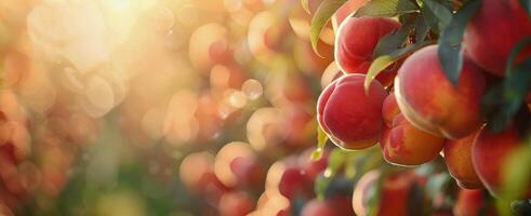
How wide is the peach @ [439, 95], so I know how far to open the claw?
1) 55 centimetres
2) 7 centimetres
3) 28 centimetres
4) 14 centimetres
2) 7 centimetres

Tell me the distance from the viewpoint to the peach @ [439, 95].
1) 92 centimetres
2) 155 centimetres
1) 92 centimetres

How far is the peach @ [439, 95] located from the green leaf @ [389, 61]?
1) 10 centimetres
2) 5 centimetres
2) 5 centimetres

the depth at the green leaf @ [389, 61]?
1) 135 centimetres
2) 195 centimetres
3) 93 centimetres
3) 93 centimetres

